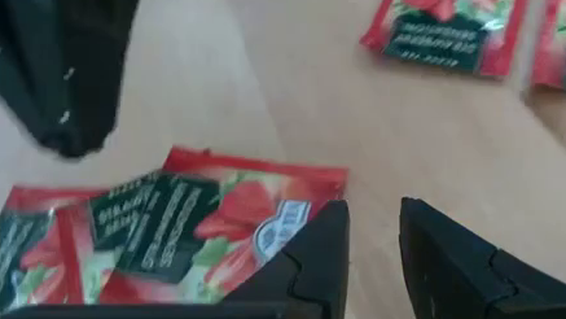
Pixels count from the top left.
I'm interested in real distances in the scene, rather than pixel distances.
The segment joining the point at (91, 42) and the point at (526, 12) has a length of 17.2 cm.
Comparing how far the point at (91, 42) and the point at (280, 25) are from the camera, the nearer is the point at (91, 42).
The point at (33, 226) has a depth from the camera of 19.9 cm.
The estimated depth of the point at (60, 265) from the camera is 18.2 cm.
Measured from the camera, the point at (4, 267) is 19.1 cm away.
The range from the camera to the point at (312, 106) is 18.6 cm.
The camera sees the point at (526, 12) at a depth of 17.2 cm.
